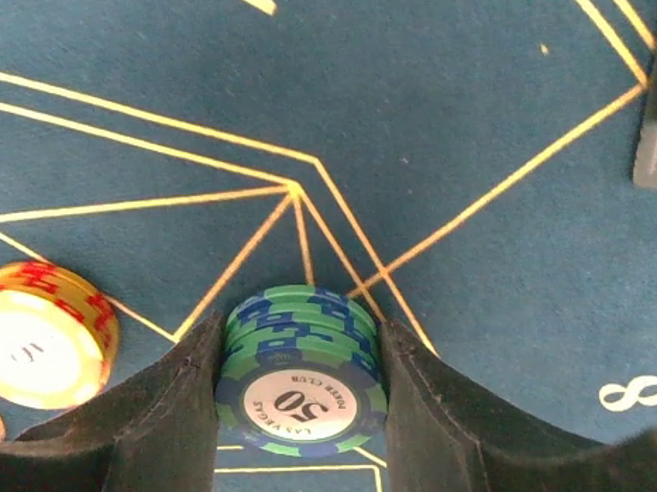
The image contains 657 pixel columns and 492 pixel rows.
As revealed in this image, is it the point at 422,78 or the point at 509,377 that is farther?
the point at 509,377

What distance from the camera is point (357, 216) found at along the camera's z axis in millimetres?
133

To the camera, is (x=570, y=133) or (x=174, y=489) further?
(x=570, y=133)

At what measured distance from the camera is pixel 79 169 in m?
0.131

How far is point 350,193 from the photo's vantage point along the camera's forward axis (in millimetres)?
130

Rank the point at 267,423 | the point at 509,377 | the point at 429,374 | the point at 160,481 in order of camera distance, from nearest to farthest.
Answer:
the point at 160,481 → the point at 429,374 → the point at 267,423 → the point at 509,377

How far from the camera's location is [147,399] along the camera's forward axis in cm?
8.8

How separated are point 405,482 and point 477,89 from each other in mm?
80

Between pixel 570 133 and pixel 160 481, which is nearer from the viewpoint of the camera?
pixel 160 481

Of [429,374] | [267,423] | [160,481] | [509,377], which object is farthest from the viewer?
[509,377]

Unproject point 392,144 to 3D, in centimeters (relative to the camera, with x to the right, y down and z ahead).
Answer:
(1.4, -2.2, 12.4)

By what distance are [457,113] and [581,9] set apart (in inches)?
1.17

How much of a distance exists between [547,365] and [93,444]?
125 millimetres

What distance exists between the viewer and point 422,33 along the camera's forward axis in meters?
0.112

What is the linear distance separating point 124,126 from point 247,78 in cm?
3.1

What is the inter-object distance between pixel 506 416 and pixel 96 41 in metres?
0.108

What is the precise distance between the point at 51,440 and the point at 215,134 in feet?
0.252

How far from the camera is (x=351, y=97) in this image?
0.119m

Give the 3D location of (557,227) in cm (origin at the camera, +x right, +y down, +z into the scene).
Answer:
(5.4, -0.4, 13.2)

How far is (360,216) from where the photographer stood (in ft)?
0.437

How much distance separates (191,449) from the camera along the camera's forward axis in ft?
0.320

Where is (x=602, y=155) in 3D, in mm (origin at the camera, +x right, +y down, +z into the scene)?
(60, -20, 122)

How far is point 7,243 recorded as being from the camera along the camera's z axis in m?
0.142
